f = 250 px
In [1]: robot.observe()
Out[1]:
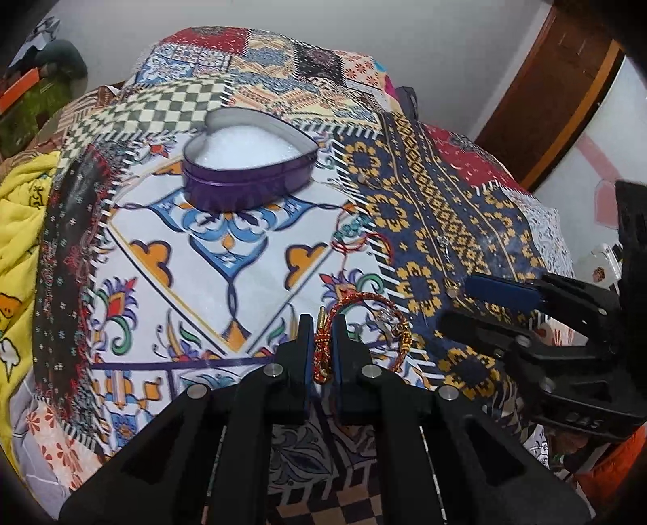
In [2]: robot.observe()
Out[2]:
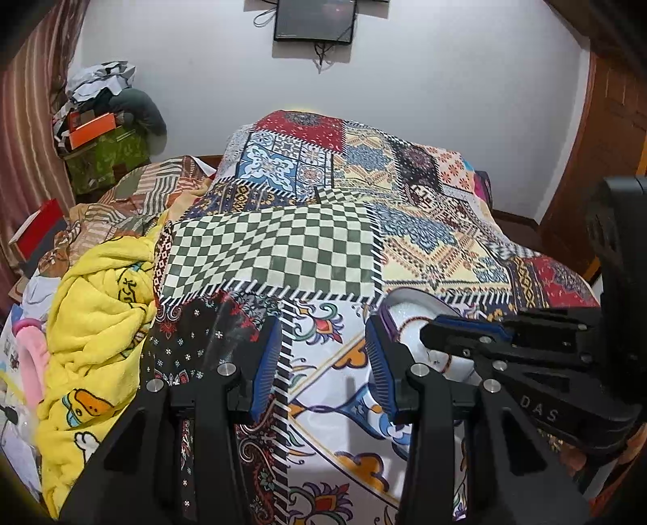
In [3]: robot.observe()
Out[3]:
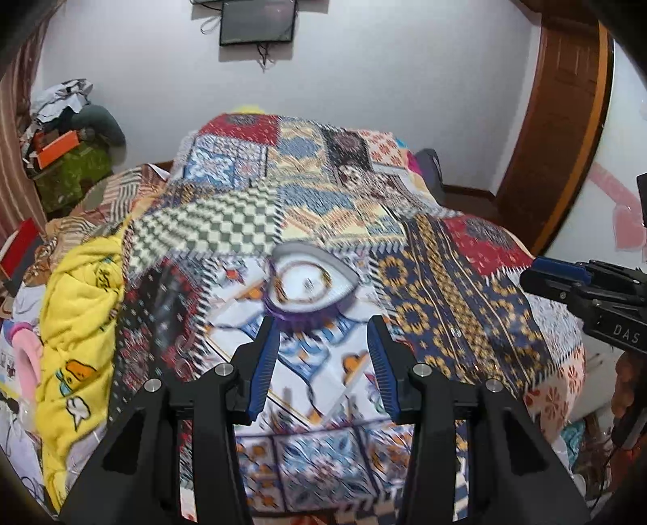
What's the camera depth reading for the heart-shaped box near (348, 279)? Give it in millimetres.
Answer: 257 mm
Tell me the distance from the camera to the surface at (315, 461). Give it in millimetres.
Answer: 138 mm
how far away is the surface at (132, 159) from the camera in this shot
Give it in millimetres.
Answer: 1174 mm
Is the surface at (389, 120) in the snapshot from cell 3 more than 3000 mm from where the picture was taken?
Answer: no
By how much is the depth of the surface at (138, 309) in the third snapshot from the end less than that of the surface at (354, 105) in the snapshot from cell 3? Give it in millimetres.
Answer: 1192 mm
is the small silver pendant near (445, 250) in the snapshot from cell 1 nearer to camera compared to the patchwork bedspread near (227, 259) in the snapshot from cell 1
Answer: no
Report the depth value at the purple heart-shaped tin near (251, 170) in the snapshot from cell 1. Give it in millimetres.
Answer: 136 mm
